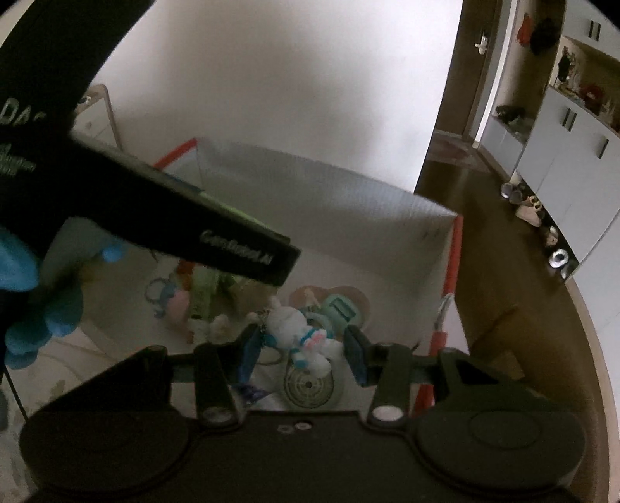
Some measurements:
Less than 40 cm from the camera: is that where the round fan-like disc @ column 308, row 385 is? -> Yes.
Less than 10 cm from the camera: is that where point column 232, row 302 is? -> No.
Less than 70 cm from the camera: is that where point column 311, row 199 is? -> Yes.
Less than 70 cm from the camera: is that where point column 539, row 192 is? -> No.
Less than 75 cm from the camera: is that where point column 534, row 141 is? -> No.
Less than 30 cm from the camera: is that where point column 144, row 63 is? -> No.
